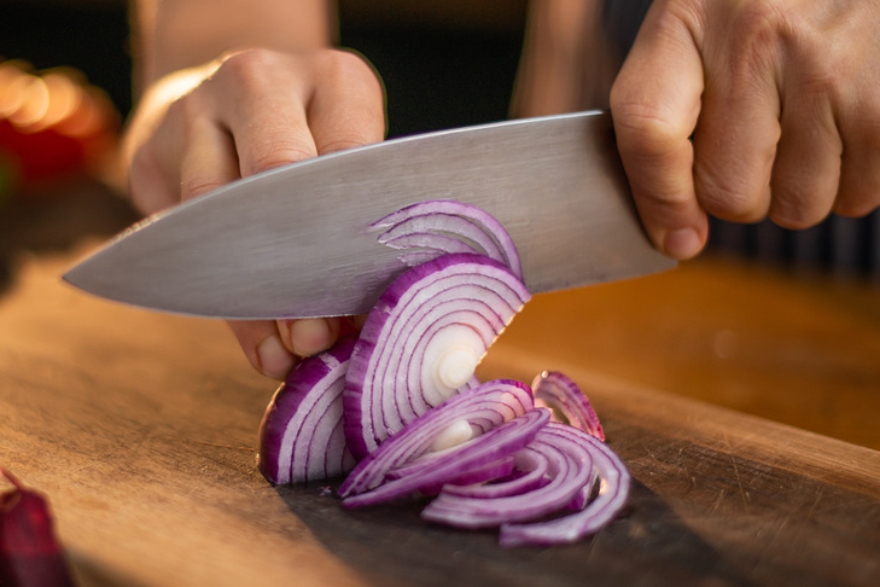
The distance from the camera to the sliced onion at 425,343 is 15 inches.
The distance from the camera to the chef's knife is 16 inches.
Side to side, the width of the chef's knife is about 2 inches.
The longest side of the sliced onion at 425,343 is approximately 3 inches.
